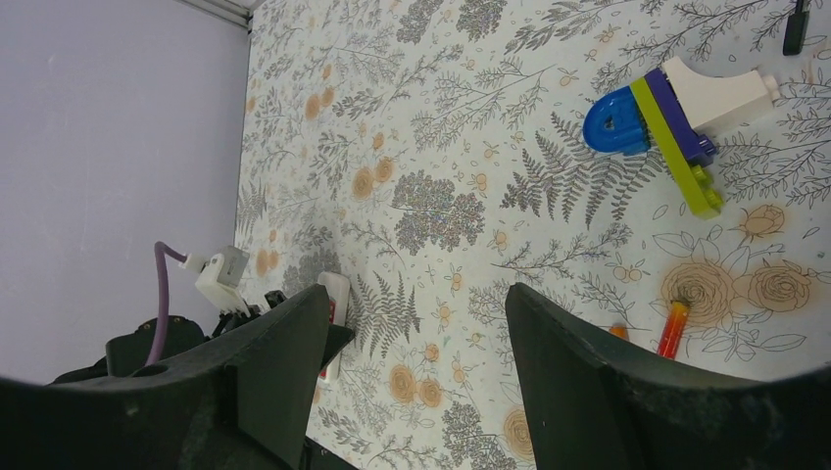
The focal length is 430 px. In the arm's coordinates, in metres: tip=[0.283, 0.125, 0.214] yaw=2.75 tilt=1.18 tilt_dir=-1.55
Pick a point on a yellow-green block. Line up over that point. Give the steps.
Yellow-green block: at (705, 203)
Where the gripper would land: (631, 292)
Gap right in the picture ≈ 0.055 m
Gap up in the picture ≈ 0.051 m
Picture right, in the arm's axes = (cos(yaw), sin(yaw)) = (cos(2.75), sin(2.75)) = (-0.924, 0.382)
Picture up, in the arm's axes = (-sin(yaw), cos(yaw)) = (-0.382, -0.924)
Move = gap right × picture right + gap up × picture up = 0.055 × (-0.924, 0.382) + 0.051 × (-0.382, -0.924) = (-0.070, -0.026) m
Target = tip + move = (0.283, 0.125) + (-0.070, -0.026) = (0.213, 0.099) m
Distance to move = √((-0.070)² + (-0.026)²) = 0.075 m
Lined up already (within 0.02 m)? 0.075 ≥ 0.02, so no
